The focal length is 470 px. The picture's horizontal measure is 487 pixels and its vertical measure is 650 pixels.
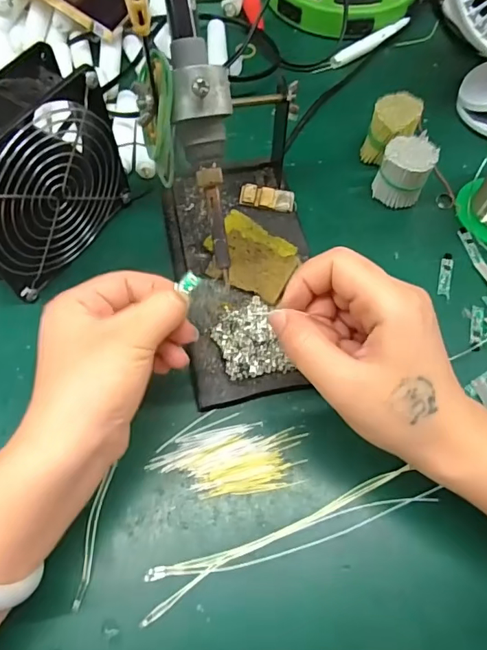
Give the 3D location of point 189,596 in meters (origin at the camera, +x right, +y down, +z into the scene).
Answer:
(-0.029, 0.149, 0.260)

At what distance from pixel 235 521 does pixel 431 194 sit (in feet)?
0.970

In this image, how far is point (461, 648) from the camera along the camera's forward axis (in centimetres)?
25.3

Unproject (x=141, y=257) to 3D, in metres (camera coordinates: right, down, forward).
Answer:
(-0.078, -0.052, 0.362)

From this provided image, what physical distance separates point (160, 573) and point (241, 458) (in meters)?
0.077

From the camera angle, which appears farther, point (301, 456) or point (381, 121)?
point (381, 121)

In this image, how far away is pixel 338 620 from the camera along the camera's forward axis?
0.839ft

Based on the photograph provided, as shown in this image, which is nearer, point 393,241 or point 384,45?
point 393,241

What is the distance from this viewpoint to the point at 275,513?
0.281 meters

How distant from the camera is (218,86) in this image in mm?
213

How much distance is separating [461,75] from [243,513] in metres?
0.442

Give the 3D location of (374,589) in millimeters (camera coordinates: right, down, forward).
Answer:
(72, 147, 262)

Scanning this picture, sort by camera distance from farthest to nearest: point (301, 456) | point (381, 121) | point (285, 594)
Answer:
point (381, 121), point (301, 456), point (285, 594)

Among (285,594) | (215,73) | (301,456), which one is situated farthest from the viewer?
(301,456)

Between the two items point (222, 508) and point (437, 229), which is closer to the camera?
point (222, 508)

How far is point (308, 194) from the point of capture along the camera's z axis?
0.390 metres

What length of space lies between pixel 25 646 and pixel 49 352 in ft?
0.504

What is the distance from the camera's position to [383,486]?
28.8cm

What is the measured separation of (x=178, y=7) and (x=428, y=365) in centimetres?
20.1

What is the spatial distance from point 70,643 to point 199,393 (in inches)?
5.89

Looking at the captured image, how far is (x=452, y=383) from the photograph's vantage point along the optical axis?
0.231 m

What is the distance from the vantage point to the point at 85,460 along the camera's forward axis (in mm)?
219

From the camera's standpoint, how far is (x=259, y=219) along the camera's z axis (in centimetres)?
36.1
